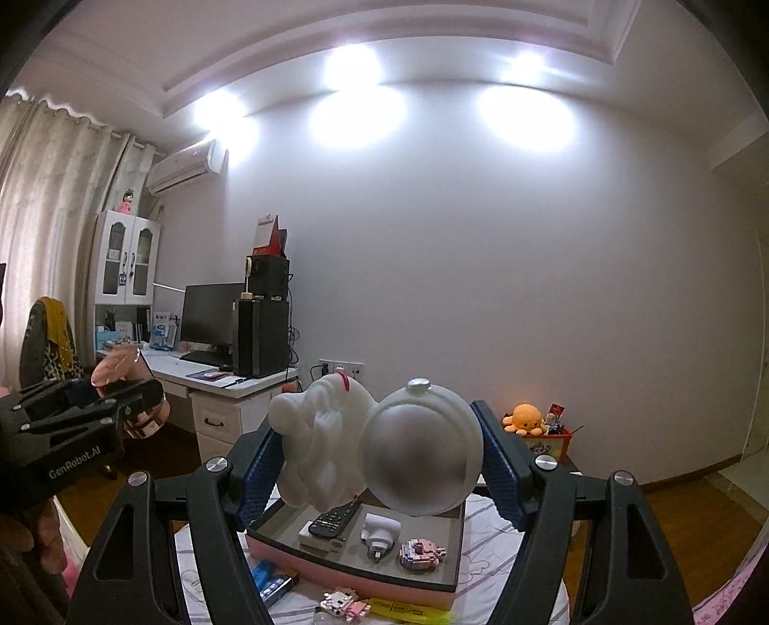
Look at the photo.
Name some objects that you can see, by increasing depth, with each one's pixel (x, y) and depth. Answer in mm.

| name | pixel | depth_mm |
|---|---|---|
| pink building block toy | [420, 554] | 318 |
| black remote control | [330, 524] | 356 |
| white desk | [223, 410] | 1074 |
| orange octopus plush | [525, 419] | 1137 |
| black computer tower | [260, 347] | 1282 |
| black computer tower | [267, 276] | 1306 |
| black computer monitor | [207, 314] | 1525 |
| white air conditioner | [195, 162] | 1574 |

